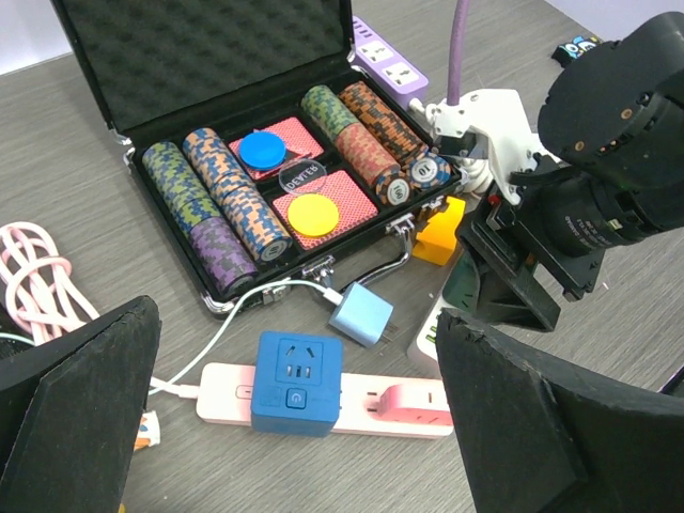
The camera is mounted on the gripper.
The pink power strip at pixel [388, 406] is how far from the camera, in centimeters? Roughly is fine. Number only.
33
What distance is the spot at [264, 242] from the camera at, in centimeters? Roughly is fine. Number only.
41
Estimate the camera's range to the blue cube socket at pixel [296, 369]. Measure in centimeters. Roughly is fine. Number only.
32
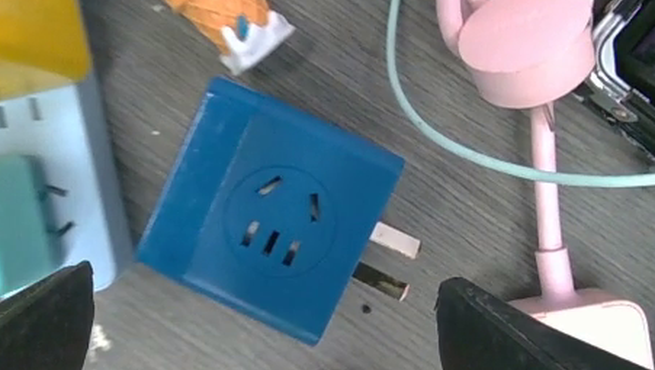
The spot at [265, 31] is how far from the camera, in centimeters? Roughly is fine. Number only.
20
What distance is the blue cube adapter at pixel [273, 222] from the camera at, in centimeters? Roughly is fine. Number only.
17
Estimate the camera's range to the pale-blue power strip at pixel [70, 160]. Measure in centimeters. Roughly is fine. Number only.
20
